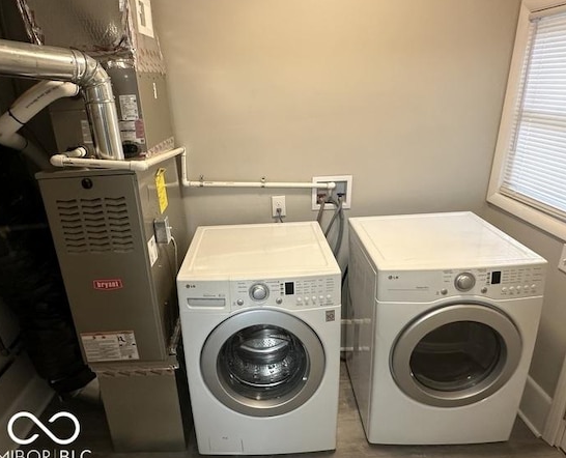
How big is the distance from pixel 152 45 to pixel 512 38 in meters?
1.65

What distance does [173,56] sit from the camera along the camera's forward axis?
1.70m

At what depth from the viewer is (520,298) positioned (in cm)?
135

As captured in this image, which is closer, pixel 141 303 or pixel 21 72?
pixel 21 72

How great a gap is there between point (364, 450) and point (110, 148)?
5.26 feet

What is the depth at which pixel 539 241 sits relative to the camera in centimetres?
164

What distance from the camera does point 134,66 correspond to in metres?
1.28

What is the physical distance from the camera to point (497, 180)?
191 centimetres

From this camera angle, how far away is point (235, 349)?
5.22 ft

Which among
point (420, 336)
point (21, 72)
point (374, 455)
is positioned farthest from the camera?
point (374, 455)

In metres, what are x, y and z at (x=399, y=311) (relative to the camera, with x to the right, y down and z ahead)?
(0.43, 0.30, 1.38)

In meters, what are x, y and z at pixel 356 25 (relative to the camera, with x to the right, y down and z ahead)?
(0.34, -0.94, 1.68)

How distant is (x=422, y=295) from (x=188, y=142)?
50.3 inches

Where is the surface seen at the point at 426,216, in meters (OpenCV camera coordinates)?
(0.71, -0.07, 1.82)

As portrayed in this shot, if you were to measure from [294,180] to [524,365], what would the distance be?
129cm

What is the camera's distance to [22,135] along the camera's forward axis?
5.21 feet

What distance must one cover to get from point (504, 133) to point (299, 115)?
3.43 ft

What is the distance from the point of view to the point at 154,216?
143cm

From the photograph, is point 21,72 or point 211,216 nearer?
point 21,72

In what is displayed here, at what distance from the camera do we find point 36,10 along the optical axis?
47.2 inches

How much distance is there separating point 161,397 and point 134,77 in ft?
4.12

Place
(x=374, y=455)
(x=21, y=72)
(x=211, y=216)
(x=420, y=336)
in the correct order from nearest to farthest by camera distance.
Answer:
(x=21, y=72) → (x=420, y=336) → (x=374, y=455) → (x=211, y=216)
